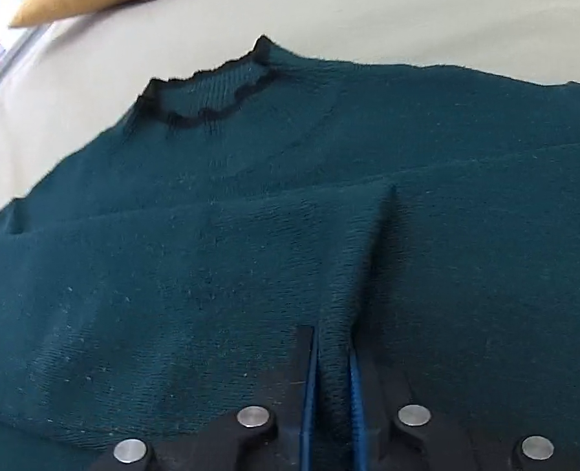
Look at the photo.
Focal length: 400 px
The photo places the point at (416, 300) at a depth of 134 mm.
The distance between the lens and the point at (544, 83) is 161 mm.
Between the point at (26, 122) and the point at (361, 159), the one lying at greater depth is the point at (26, 122).
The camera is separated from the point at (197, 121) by 246 mm.
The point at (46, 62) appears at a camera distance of 520 mm.
